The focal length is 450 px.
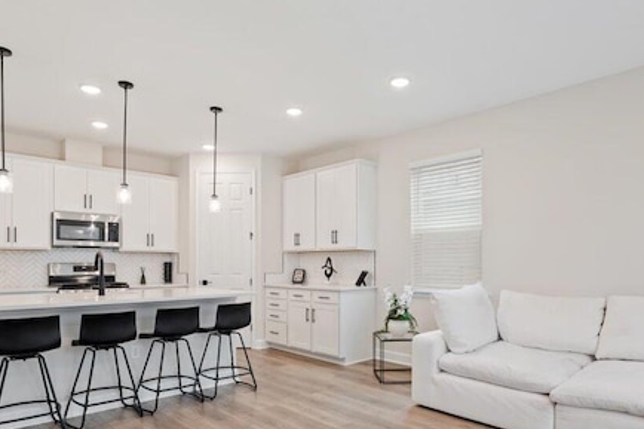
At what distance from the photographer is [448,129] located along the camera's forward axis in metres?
4.85

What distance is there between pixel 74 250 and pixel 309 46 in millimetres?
4310

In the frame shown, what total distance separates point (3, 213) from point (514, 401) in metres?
5.51

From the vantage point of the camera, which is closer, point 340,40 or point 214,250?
point 340,40

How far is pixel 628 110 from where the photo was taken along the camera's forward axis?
3.54m

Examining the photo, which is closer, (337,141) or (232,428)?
(232,428)

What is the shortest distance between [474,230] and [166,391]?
3343 mm

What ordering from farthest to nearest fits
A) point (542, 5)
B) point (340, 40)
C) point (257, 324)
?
point (257, 324) → point (340, 40) → point (542, 5)

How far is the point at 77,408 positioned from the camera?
3.58m

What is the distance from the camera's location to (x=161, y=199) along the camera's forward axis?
253 inches

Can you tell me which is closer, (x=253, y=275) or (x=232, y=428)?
(x=232, y=428)

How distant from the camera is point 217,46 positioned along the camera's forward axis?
10.9ft

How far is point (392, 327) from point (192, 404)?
2.03 m

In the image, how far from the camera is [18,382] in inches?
133

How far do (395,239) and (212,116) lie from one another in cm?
244

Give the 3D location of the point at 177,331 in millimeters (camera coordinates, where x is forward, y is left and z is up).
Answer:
(3847, 1233, -1011)

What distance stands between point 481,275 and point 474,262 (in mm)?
169

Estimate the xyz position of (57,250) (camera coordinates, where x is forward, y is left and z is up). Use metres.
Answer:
(5.76, 3.29, -0.46)

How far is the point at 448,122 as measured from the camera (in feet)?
15.9

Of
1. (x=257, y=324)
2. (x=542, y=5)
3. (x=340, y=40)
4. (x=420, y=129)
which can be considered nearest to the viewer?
(x=542, y=5)

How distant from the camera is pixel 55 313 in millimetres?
3671

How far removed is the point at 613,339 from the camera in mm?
3147

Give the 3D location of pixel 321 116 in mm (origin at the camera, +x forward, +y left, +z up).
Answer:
(4852, -2, 1021)
